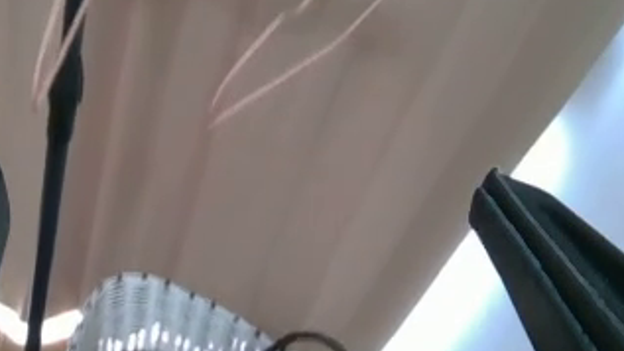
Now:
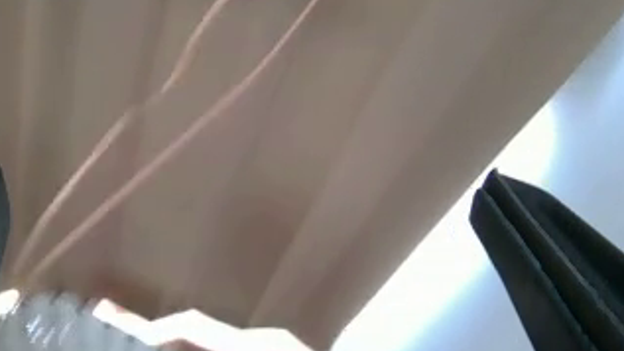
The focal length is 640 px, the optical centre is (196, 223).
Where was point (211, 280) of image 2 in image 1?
[264, 301]
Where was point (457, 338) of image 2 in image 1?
[492, 337]
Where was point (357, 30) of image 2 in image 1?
[391, 65]
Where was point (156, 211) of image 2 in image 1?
[214, 235]
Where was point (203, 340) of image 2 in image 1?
out of view
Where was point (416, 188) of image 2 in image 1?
[446, 209]
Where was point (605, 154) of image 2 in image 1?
[608, 160]
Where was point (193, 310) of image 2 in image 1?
hidden
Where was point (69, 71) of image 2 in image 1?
[154, 97]
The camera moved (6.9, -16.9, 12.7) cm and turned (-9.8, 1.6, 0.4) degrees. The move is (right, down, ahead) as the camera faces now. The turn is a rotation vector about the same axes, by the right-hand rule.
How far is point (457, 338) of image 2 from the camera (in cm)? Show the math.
In image 1: (492, 337)
Lens distortion: small
Corrected for the turn = (492, 337) rotated by (9.8, -1.6, -0.4) degrees = (467, 224)
Disparity in y = 224 - 338 = -114 px
Pixels from centre = 224 - 223 = 1 px
Depth = (focal length × move down - pixels from centre × move ahead) / disparity = (640 × (-16.9) - 1 × 12.7) / (-114) = (-10816 - 12.7) / (-114) = -10828.7 / (-114) = 95.0 cm
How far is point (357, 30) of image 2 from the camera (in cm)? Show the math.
In image 1: (391, 65)
Lens distortion: small
Corrected for the turn = (391, 65) rotated by (9.8, -1.6, -0.4) degrees = (381, -57)
Disparity in y = -57 - 30 = -87 px
Pixels from centre = -57 - 223 = -280 px
Depth = (focal length × move down - pixels from centre × move ahead) / disparity = (640 × (-16.9) - (-280) × 12.7) / (-87) = (-10816 - (-3556)) / (-87) = -7260 / (-87) = 83.4 cm
